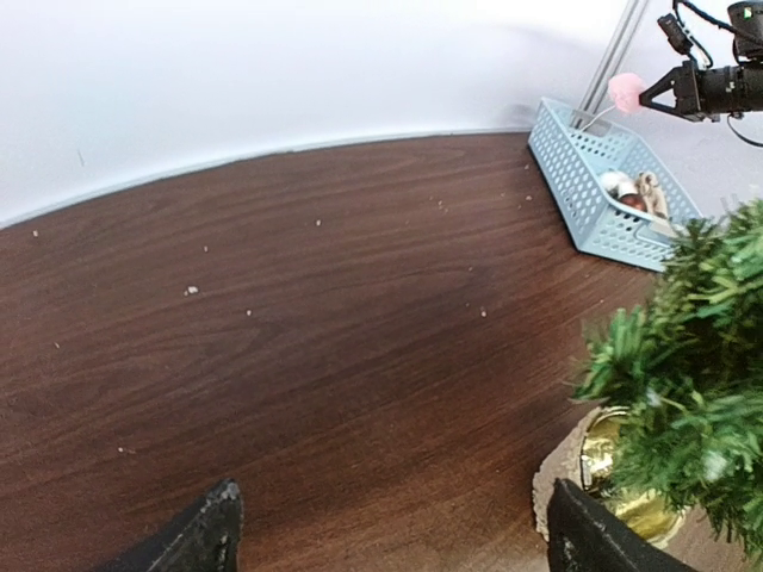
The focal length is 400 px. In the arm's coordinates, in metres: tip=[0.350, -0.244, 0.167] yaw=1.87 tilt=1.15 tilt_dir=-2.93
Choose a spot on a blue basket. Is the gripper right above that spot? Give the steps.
Blue basket: pixel (608, 229)
Spot straight below the gripper: (345, 552)
Gap right in the picture ~ 0.264 m
Gap up in the picture ~ 0.304 m
Picture right, in the arm's axes = (cos(yaw), sin(yaw)) = (cos(1.87), sin(1.87)) = (-0.295, 0.956)
Picture up, in the arm's axes = (-sin(yaw), cos(yaw)) = (-0.956, -0.295)
Move = gap right * picture right + gap up * picture up = 0.264 * (-0.295, 0.956) + 0.304 * (-0.956, -0.295) = (-0.369, 0.163) m
Goal = tip + move = (0.350, -0.244) + (-0.369, 0.163) = (-0.019, -0.081) m
Length of the move = sqrt((-0.369)**2 + 0.163**2) = 0.403 m
Lined up (within 0.02 m)? 0.403 >= 0.02, so no
